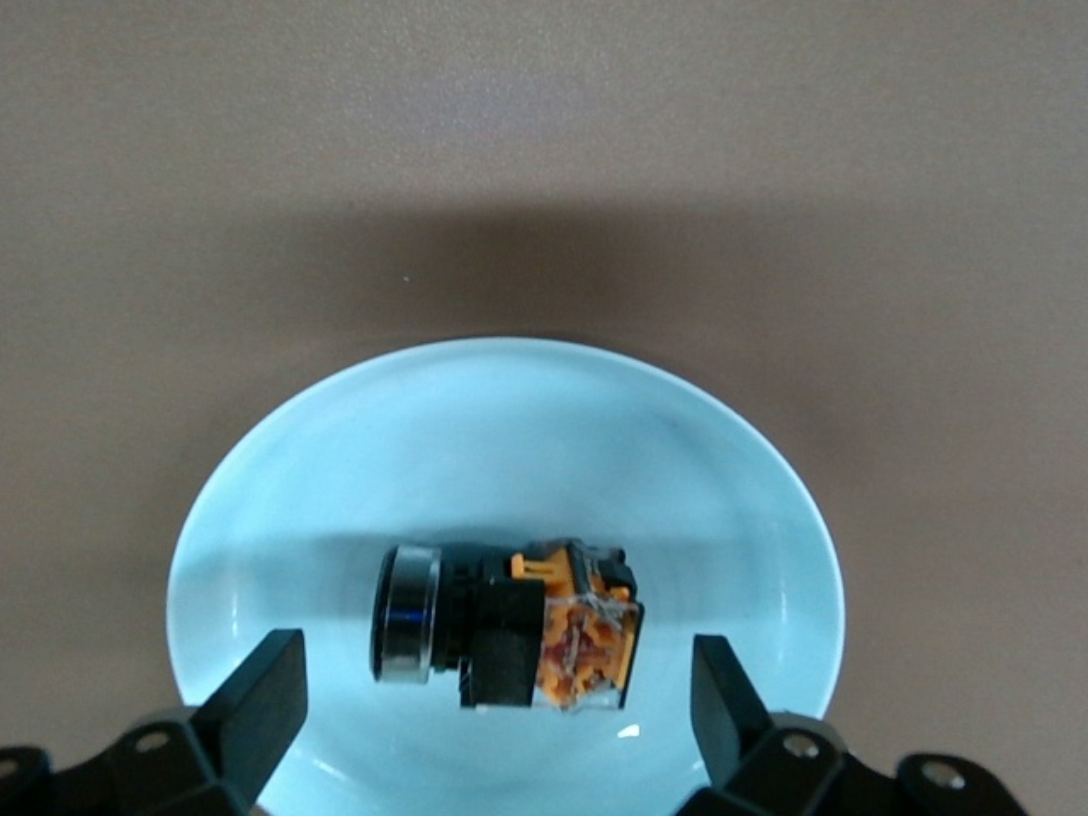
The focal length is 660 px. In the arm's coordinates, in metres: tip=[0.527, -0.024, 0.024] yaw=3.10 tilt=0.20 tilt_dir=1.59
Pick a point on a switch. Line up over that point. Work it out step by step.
Switch: pixel (510, 626)
Going straight down, the gripper lands at: (504, 650)
Offset right in the image ≈ 0.002 m
Offset up in the image ≈ 0.006 m
Image right, in the arm's axes = (cos(yaw), sin(yaw)) = (cos(3.10), sin(3.10)) = (-0.999, 0.042)
Image up, in the arm's axes = (-sin(yaw), cos(yaw)) = (-0.042, -0.999)
Move = offset right × image right + offset up × image up = 0.002 × (-0.999, 0.042) + 0.006 × (-0.042, -0.999) = (-0.002, -0.006) m
Target = tip + move = (0.527, -0.024) + (-0.002, -0.006) = (0.525, -0.030) m
Length of the move = √((-0.002)² + (-0.006)²) = 0.006 m
Lined up already (within 0.02 m)? 0.006 < 0.02, so yes
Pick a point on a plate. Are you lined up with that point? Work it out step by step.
Plate: pixel (510, 434)
Going straight down, the gripper lands at: (504, 650)
Offset right in the image ≈ 0.002 m
Offset up in the image ≈ 0.047 m
Image right, in the arm's axes = (cos(yaw), sin(yaw)) = (cos(3.10), sin(3.10)) = (-0.999, 0.042)
Image up, in the arm's axes = (-sin(yaw), cos(yaw)) = (-0.042, -0.999)
Move = offset right × image right + offset up × image up = 0.002 × (-0.999, 0.042) + 0.047 × (-0.042, -0.999) = (-0.004, -0.047) m
Target = tip + move = (0.527, -0.024) + (-0.004, -0.047) = (0.523, -0.071) m
Length of the move = √((-0.004)² + (-0.047)²) = 0.047 m
Lined up (within 0.02 m)? 0.047 ≥ 0.02, so no
